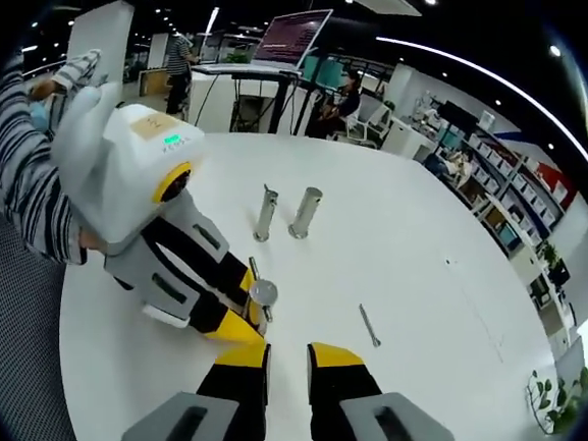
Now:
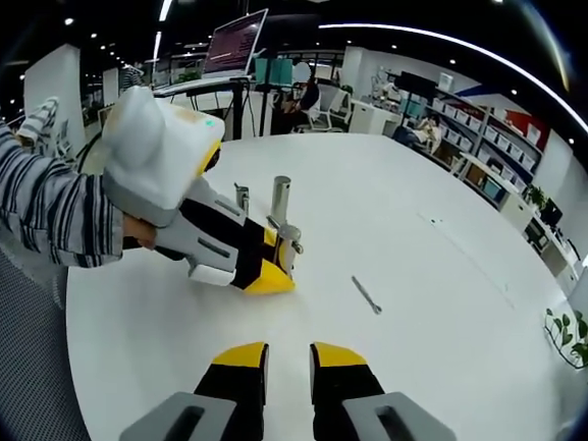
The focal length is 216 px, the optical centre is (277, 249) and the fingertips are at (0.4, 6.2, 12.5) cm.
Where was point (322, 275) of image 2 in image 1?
[331, 297]
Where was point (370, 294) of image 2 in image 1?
[373, 326]
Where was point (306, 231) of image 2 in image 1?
[324, 248]
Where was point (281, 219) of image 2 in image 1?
[303, 231]
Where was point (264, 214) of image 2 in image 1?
[286, 223]
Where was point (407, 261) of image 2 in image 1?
[414, 298]
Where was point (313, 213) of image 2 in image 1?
[335, 229]
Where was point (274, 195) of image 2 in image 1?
[301, 205]
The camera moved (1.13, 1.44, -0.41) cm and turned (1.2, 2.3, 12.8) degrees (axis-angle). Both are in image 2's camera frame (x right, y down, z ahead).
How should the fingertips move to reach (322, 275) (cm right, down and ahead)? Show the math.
In image 1: (331, 297)
Lens distortion: small
Corrected for the turn = (331, 297) rotated by (-1.2, -2.3, -12.8) degrees = (332, 289)
Shift in y = 289 - 275 = 14 px
Pixels from centre = 289 - 249 = 40 px
Depth = (focal length * move down - pixels from centre * move ahead) / shift = (216 * 1.44 - 40 * (-0.41)) / 14 = (311.04 - (-16.4)) / 14 = 327.44 / 14 = 23.4 cm
Right of the camera ~ 5.0 cm
Down from the camera ~ 2.9 cm
Offset = (right, down, depth) - fingertips = (5.0, 2.9, 23.4) - (0.4, 6.2, 12.5) = (4.6, -3.3, 10.9) cm
Would the fingertips close on that exact spot? no
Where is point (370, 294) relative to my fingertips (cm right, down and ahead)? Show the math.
In image 1: (373, 326)
Lens distortion: too large to triangulate
Depth ~ 21.4 cm
Right of the camera ~ 10.0 cm
Down from the camera ~ 4.9 cm
Offset = (right, down, depth) - fingertips = (10.0, 4.9, 21.4) - (0.4, 6.2, 12.5) = (9.6, -1.3, 8.9) cm
Would the fingertips close on that exact spot? no
